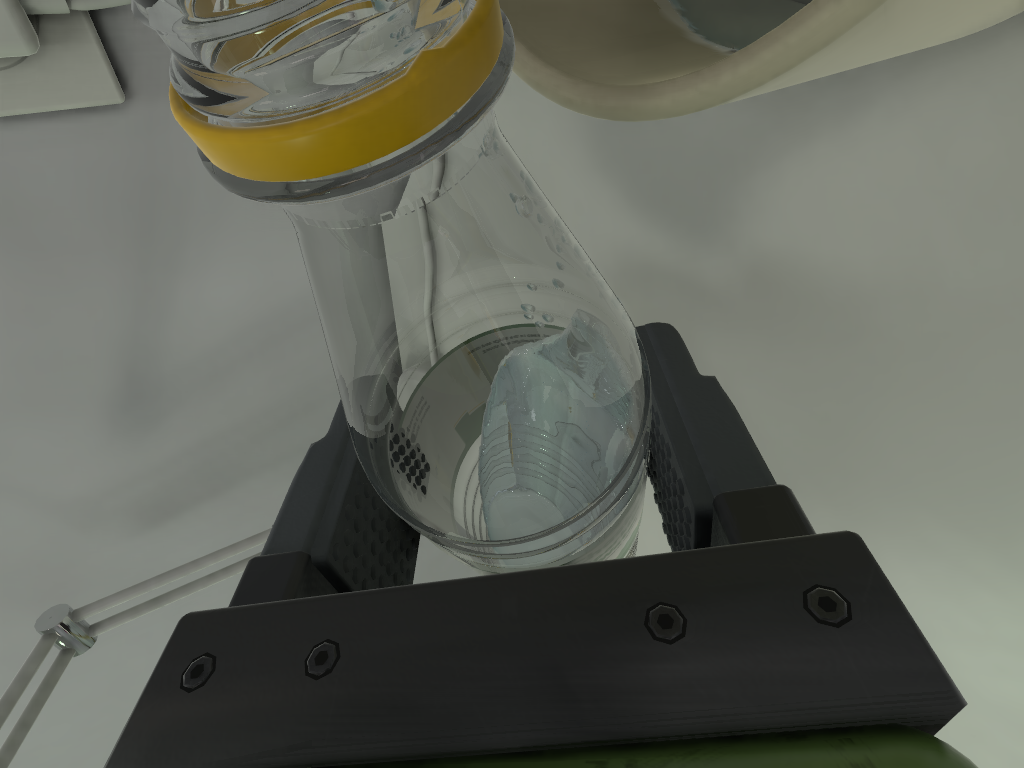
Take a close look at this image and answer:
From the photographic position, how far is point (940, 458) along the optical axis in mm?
136

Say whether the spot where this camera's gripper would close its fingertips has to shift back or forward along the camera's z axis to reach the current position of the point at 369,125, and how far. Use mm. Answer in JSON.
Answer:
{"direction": "back", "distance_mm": 95}

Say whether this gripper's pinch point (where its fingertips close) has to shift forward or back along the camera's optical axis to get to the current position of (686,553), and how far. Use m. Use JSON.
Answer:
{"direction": "back", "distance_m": 0.068}

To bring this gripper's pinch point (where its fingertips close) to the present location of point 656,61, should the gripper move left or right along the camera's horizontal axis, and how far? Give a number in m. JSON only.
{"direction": "right", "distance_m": 0.020}

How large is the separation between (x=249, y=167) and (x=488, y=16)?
0.022 meters

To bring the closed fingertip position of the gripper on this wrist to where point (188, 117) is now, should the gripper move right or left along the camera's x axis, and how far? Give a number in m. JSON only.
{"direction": "left", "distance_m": 0.028}

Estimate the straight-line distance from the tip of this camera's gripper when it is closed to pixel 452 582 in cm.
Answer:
6.8

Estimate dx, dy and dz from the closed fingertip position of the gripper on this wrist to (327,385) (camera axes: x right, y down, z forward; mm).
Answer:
(-159, -5, 285)

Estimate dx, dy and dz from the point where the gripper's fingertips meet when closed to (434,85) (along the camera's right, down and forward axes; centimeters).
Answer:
(-0.8, -2.8, -9.5)

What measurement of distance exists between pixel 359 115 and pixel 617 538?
0.335ft

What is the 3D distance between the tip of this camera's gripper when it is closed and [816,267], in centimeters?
9.5

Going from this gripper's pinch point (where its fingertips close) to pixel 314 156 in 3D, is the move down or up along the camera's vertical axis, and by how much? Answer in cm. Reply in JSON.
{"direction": "up", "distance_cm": 2.3}

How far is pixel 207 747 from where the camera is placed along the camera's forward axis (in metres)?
0.057

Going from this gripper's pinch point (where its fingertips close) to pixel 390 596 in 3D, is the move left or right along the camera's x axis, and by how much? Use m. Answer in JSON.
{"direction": "left", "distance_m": 0.018}

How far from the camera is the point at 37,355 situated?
0.889 ft

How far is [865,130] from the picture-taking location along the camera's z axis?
0.389 feet

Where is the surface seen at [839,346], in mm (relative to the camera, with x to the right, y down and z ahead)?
(97, -11, 144)

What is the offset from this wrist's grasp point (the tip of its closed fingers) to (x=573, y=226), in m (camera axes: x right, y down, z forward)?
(0.024, -0.072, 0.075)

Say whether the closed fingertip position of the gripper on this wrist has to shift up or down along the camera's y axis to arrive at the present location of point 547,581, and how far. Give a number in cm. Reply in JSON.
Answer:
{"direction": "down", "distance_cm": 2.0}
